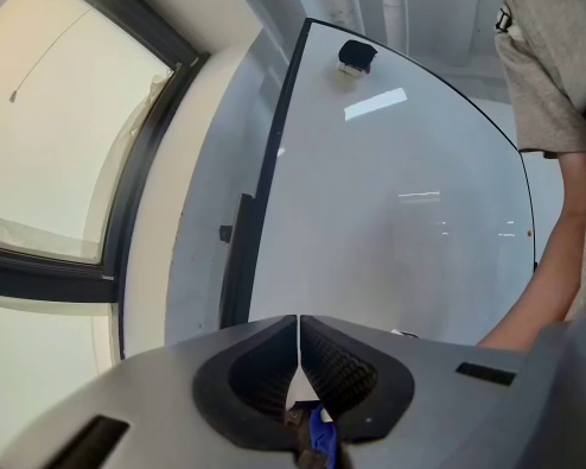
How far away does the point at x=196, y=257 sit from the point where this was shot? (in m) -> Looks like 0.333 m.
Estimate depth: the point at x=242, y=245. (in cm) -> About 23.2 cm.
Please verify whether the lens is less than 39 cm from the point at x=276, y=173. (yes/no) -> yes
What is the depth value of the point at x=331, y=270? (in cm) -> The depth is 25.6 cm.
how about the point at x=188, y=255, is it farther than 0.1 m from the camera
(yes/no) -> yes
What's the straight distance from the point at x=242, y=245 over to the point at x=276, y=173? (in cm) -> About 11.4 cm, straight-line.
